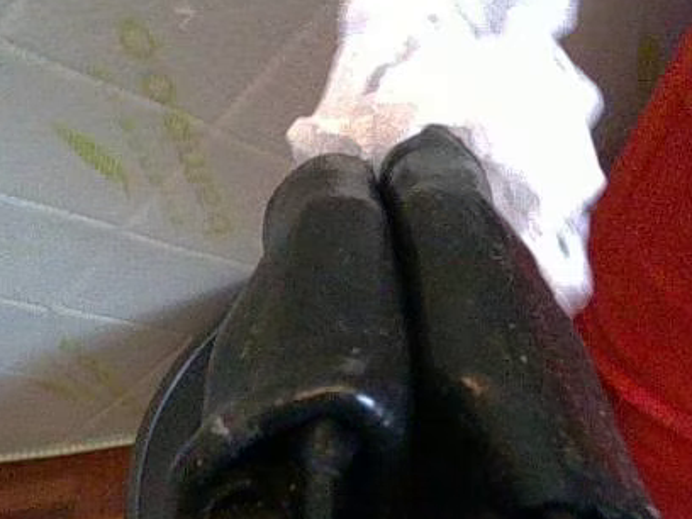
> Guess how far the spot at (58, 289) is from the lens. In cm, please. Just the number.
46.0
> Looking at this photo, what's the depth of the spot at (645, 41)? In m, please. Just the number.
0.336
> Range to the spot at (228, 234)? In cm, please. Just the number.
43.0
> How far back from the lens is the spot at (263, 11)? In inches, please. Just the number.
11.9
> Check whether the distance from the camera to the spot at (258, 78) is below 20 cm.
no
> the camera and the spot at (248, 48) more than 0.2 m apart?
yes
